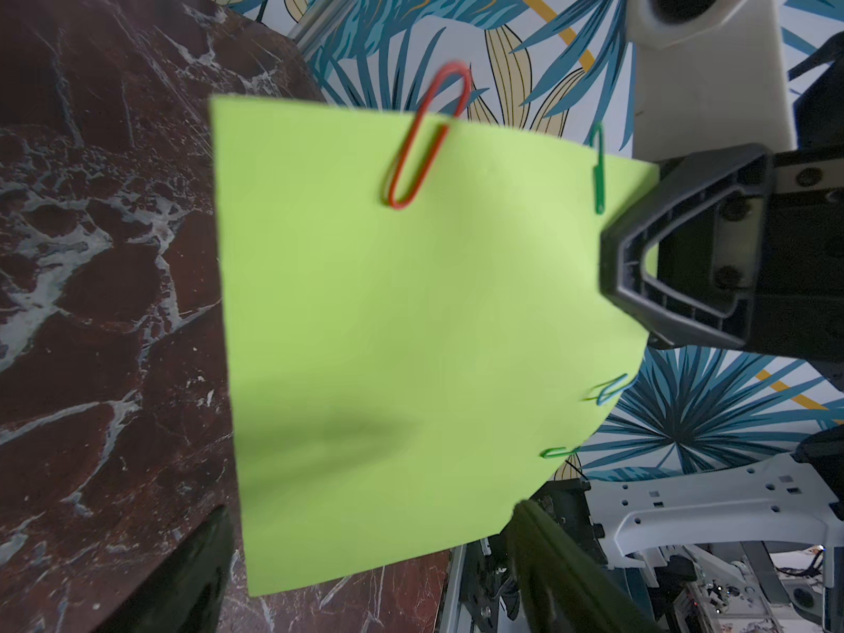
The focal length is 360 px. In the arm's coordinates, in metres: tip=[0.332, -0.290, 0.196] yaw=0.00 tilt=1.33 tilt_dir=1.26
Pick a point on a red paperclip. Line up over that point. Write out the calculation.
Red paperclip: at (421, 142)
Spot straight below the gripper: (102, 575)
Offset right in the image: about -0.056 m (measured in the arm's xy plane; from this camera angle, the point appears right of the landing spot)
Offset up in the image: about 0.033 m
Image right, in the arm's axes = (cos(yaw), sin(yaw)) = (cos(0.00), sin(0.00)) = (1.000, 0.000)
Image up, in the arm's axes = (-sin(yaw), cos(yaw)) = (0.000, 1.000)
Move = offset right * image right + offset up * image up = -0.056 * (1.000, 0.000) + 0.033 * (0.000, 1.000) = (-0.056, 0.033) m
Target = tip + move = (0.332, -0.290) + (-0.056, 0.033) = (0.276, -0.257) m
Length of the move = sqrt((-0.056)^2 + 0.033^2) = 0.065 m
Lined up already (within 0.02 m)? 0.065 >= 0.02, so no
